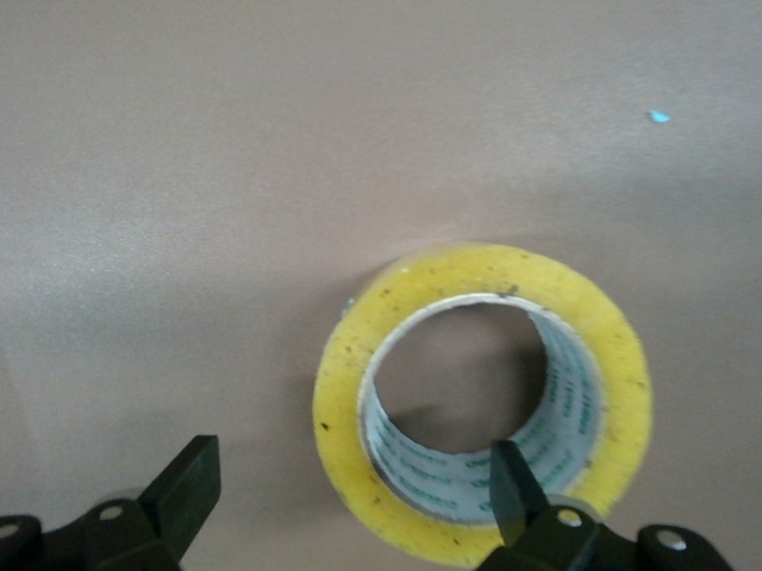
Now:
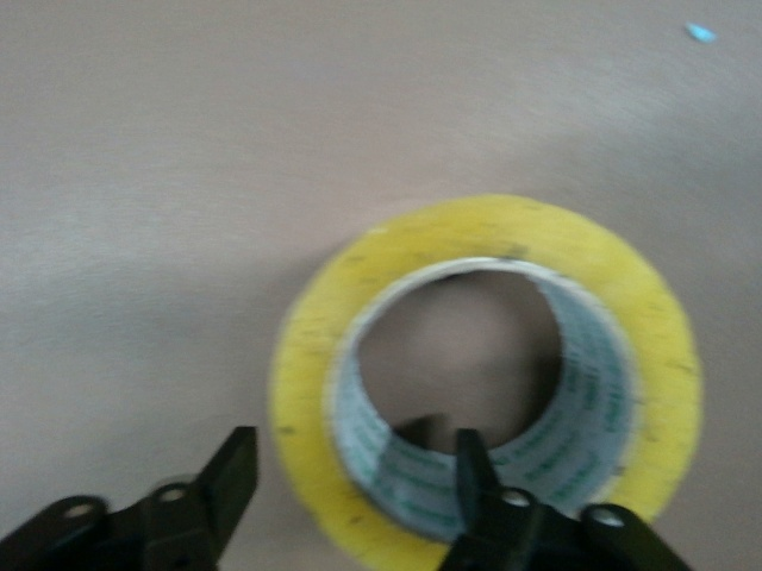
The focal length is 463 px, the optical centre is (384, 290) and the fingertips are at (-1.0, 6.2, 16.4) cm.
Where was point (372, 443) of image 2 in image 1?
[388, 440]
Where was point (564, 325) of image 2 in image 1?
[547, 346]
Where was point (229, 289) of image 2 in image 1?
[267, 309]
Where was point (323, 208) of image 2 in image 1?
[350, 245]
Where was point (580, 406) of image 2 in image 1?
[559, 413]
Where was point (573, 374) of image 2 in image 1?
[554, 387]
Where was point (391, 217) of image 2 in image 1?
[410, 256]
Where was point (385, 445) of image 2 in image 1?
[395, 440]
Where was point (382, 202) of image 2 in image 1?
[400, 241]
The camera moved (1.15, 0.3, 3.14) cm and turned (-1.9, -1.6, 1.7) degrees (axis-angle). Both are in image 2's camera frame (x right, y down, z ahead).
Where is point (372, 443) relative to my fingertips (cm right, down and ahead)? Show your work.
Same point in image 1: (388, 440)
Lens distortion: small
Corrected for the turn = (388, 440) rotated by (1.9, 1.6, -1.7) degrees = (405, 423)
Shift in x = 405 - 372 = 33 px
Pixels from centre = 405 - 384 = 21 px
Depth = (focal length * move right - pixels from centre * move ahead) / shift = (463 * 1.15 - 21 * 3.14) / 33 = (532.45 - 65.94) / 33 = 466.51 / 33 = 14.1 cm
Right of the camera = (x - centre x) * depth / focal length = (372 - 384) * 14.1 / 463 = -0.4 cm
Down from the camera = (y - centre y) * depth / focal length = (443 - 290) * 14.1 / 463 = 4.7 cm
From the fingertips = (right, down, depth) - fingertips = (-0.4, 4.7, 14.1) - (-1.0, 6.2, 16.4) = (0.6, -1.5, -2.3) cm
Would the fingertips close on that exact spot? maybe
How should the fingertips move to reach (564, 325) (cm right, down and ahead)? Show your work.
Same point in image 1: (547, 346)
Lens distortion: small
Corrected for the turn = (547, 346) rotated by (1.9, 1.6, -1.7) degrees = (562, 326)
Shift in x = 562 - 564 = -2 px, too small to triangulate
Depth ~ 15.5 cm
Right of the camera = (x - centre x) * depth / focal length = (564 - 384) * 15.5 / 463 = 6.0 cm
Down from the camera = (y - centre y) * depth / focal length = (325 - 290) * 15.5 / 463 = 1.2 cm
From the fingertips = (right, down, depth) - fingertips = (6.0, 1.2, 15.5) - (-1.0, 6.2, 16.4) = (7.0, -5.0, -0.9) cm
Would the fingertips close on that exact spot? no
